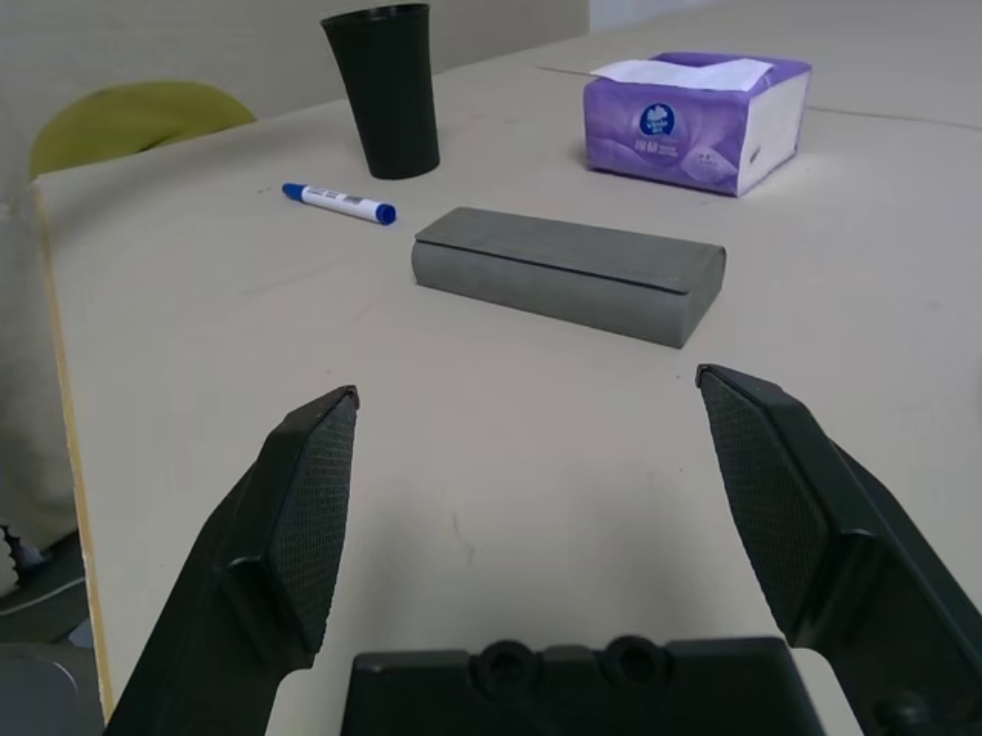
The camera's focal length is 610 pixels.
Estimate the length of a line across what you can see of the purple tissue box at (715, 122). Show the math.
Actual size ~ 15.0 cm
Edges: (584, 108), (798, 131)
Apparent size = sqrt((798 - 584)**2 + (131 - 108)**2) = 215 px
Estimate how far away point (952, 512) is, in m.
0.187
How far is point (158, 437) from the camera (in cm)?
26.7
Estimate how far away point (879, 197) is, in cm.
36.7
